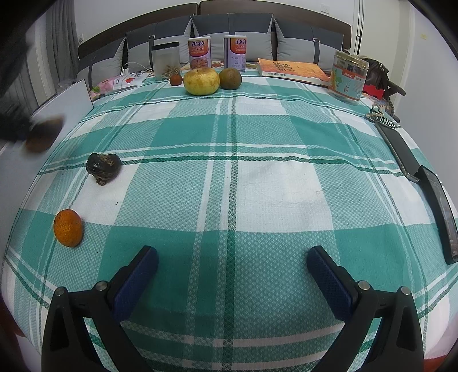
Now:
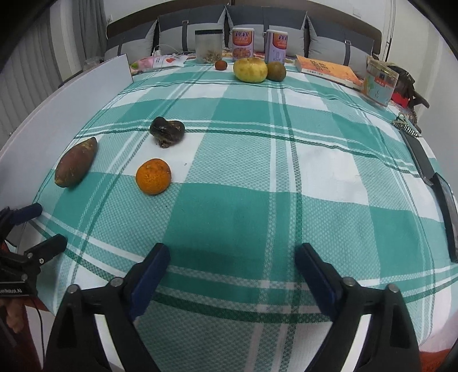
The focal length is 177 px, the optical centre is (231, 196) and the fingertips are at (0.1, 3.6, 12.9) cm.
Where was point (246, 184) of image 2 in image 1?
[171, 225]
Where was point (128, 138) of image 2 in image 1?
[75, 176]
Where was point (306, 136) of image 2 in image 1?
[253, 150]
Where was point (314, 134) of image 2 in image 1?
[264, 146]
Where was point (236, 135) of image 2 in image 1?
[170, 162]
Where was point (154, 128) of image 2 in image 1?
[88, 167]
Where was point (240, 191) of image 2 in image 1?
[163, 234]
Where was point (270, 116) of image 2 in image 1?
[213, 133]
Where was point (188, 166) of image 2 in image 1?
[119, 206]
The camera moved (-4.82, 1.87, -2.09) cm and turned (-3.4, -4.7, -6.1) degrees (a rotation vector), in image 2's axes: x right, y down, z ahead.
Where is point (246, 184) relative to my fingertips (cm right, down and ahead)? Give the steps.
Match in image 1: (171, 225)
Lens distortion: small
Corrected for the turn = (171, 225) rotated by (3.4, 4.7, 6.1) degrees = (185, 208)
Shift in x = 185 - 246 = -61 px
Pixels from centre = 185 - 231 = -46 px
Depth = (focal length * move right - pixels from centre * move ahead) / shift = (177 * (-4.82) - (-46) * (-2.09)) / (-61) = (-853.14 - 96.14) / (-61) = -949.28 / (-61) = 15.6 cm
Right of the camera = (x - centre x) * depth / focal length = (246 - 231) * 15.6 / 177 = 1.3 cm
Down from the camera = (y - centre y) * depth / focal length = (184 - 196) * 15.6 / 177 = -1.1 cm
From the fingertips = (right, down, depth) - fingertips = (1.3, -1.1, 15.6) - (0.1, 3.6, 12.9) = (1.2, -4.7, 2.7) cm
Between the fingers? no
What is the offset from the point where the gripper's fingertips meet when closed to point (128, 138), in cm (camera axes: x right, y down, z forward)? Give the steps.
Match in image 1: (75, 176)
Lens distortion: too large to triangulate
Estimated depth ~ 19.4 cm
Right of the camera ~ -13.5 cm
Down from the camera ~ -7.6 cm
From the fingertips = (right, down, depth) - fingertips = (-13.5, -7.6, 19.4) - (0.1, 3.6, 12.9) = (-13.6, -11.2, 6.5) cm
Between the fingers? no
